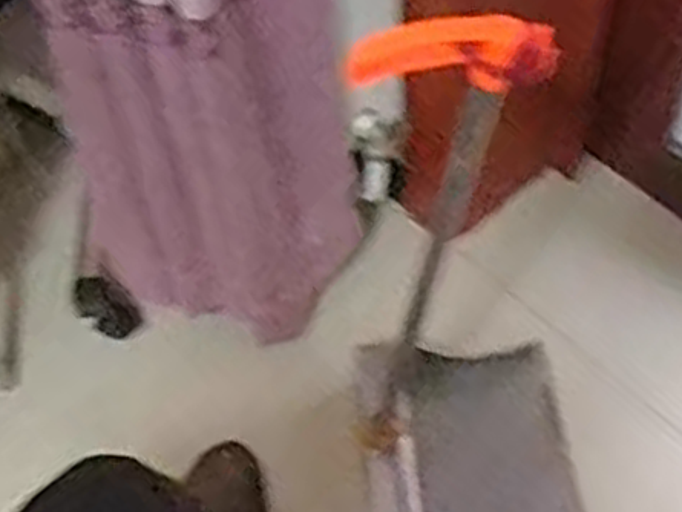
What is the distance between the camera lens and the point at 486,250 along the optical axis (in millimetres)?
1271

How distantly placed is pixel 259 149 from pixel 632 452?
0.501 meters

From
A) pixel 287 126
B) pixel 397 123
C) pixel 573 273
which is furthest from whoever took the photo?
pixel 573 273

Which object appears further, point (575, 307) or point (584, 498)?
point (575, 307)

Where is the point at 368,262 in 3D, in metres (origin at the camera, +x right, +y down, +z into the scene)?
(0.031, 0.008, 1.252)

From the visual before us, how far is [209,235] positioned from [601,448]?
1.548ft

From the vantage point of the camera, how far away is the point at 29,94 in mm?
1343

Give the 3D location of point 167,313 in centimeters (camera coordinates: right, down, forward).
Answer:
(-19.7, 6.5, 124.8)

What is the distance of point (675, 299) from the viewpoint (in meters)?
1.345

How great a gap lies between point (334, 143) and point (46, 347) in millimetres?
423

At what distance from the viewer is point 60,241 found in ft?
4.130

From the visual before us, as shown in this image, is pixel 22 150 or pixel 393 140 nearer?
pixel 393 140

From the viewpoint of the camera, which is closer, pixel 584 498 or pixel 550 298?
pixel 584 498

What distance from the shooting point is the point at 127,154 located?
1077mm

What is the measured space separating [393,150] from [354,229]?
0.349 feet

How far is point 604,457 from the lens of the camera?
116.1 cm

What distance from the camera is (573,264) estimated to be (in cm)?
132.1

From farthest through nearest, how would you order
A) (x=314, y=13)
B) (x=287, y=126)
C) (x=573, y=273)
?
(x=573, y=273) > (x=287, y=126) > (x=314, y=13)

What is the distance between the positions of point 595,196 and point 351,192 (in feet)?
1.236

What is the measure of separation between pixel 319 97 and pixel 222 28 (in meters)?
0.176

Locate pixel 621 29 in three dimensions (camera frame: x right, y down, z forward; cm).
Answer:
(29.5, -23.8, 114.0)

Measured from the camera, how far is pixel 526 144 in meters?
1.280

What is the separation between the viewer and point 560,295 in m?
1.278
